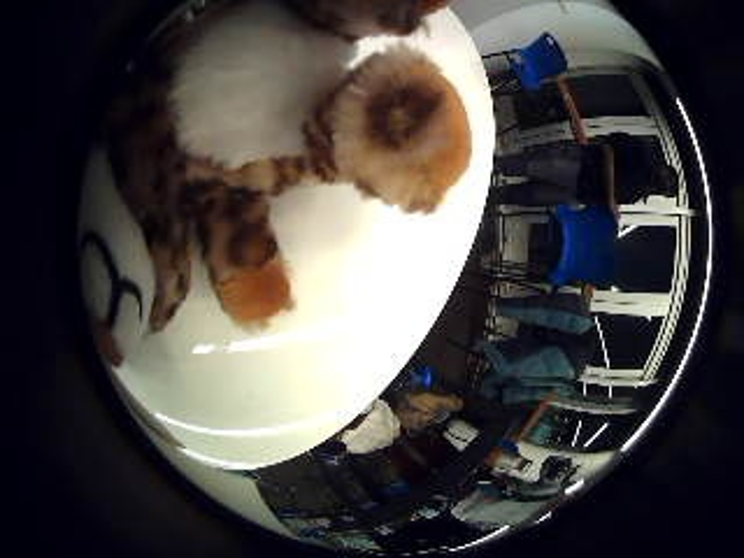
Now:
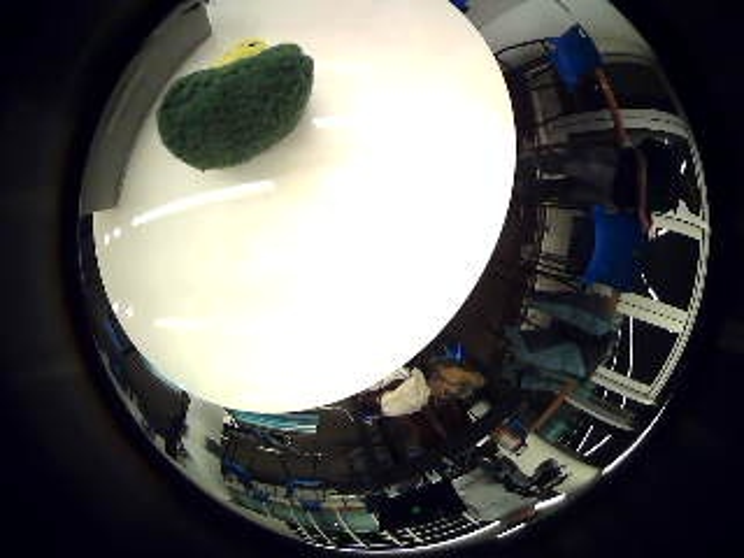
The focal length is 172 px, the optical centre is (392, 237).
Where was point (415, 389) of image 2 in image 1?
[382, 423]
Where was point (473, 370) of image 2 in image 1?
[447, 393]
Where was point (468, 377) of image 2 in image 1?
[444, 402]
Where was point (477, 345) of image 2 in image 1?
[445, 363]
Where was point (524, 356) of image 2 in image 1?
[503, 369]
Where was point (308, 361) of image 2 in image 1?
out of view
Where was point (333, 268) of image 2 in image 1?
out of view
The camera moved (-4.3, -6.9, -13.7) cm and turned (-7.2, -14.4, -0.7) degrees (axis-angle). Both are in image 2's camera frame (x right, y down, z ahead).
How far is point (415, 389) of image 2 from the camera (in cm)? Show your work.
In image 1: (382, 423)
Lens distortion: too large to triangulate
Depth: about 81.5 cm
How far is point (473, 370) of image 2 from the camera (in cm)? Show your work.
In image 1: (447, 393)
Lens distortion: too large to triangulate
Depth: about 77.1 cm
